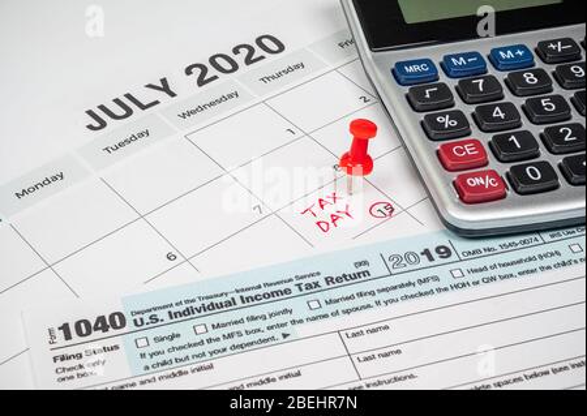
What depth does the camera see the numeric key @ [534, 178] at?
I'd estimate 35.9 cm.
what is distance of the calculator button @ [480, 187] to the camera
Somewhere near 35.8 cm.
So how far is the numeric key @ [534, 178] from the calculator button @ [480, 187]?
Looks like 1.5 cm.
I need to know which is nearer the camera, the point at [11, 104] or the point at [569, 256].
Should be the point at [569, 256].
